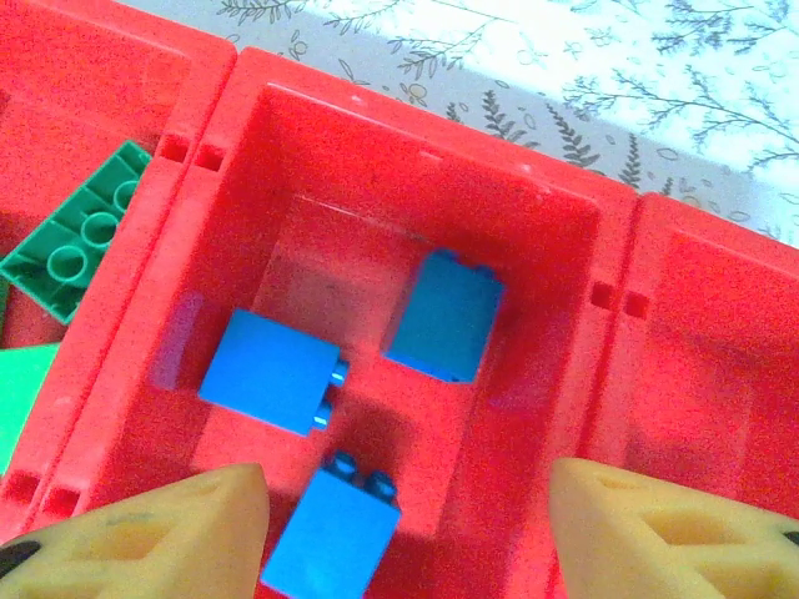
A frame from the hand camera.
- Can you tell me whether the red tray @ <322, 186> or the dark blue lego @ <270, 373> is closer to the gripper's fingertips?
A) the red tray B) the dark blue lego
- B
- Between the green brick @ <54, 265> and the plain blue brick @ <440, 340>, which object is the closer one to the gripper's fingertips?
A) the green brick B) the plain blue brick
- B
